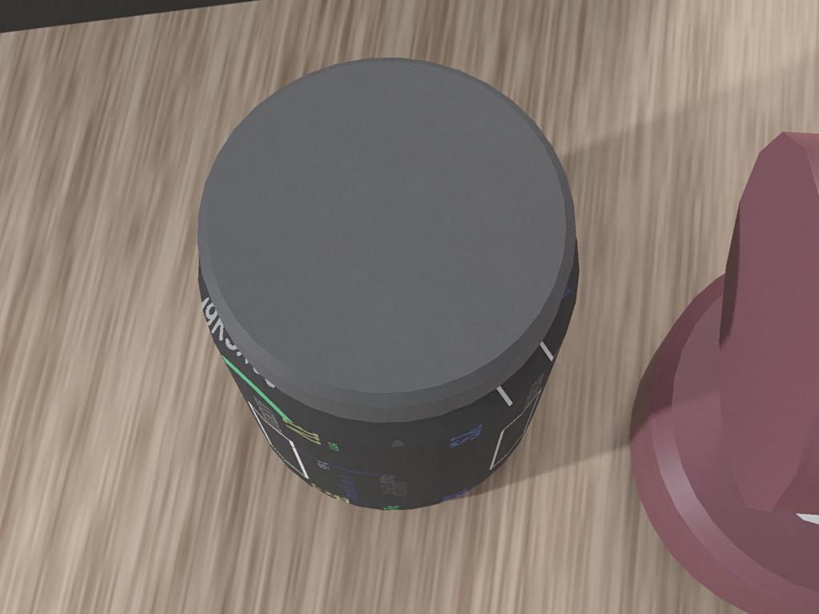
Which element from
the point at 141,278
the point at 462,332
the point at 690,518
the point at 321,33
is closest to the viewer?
the point at 462,332

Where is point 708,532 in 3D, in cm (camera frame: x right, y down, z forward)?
(6.4, 4.8, 25.6)

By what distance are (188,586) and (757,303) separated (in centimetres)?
15.2

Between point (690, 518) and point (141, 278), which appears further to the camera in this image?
point (141, 278)

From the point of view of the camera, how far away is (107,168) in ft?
1.053

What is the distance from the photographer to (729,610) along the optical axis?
0.283m

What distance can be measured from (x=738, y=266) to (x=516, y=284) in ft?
0.157

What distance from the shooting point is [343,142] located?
215mm

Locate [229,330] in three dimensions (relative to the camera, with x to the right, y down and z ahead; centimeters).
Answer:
(-3.1, 0.4, 20.6)

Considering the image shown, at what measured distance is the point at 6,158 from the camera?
32.2cm

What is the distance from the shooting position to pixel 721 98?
1.073ft

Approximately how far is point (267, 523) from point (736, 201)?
0.485ft

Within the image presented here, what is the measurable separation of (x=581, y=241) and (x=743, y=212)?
0.090m

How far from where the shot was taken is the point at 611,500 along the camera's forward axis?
0.292 m

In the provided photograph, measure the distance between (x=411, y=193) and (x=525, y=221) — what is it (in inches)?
0.81

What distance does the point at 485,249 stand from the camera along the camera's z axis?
0.684 ft

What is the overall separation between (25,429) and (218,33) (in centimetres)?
12.1

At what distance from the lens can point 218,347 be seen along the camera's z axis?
22.4cm

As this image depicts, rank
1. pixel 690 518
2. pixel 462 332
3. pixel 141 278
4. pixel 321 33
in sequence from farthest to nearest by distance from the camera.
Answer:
pixel 321 33, pixel 141 278, pixel 690 518, pixel 462 332

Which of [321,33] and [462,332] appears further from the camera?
[321,33]

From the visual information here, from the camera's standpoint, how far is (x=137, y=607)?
28.4 centimetres

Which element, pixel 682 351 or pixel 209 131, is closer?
pixel 682 351

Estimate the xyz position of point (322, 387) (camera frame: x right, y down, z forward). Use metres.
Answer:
(-0.015, 0.014, 0.201)
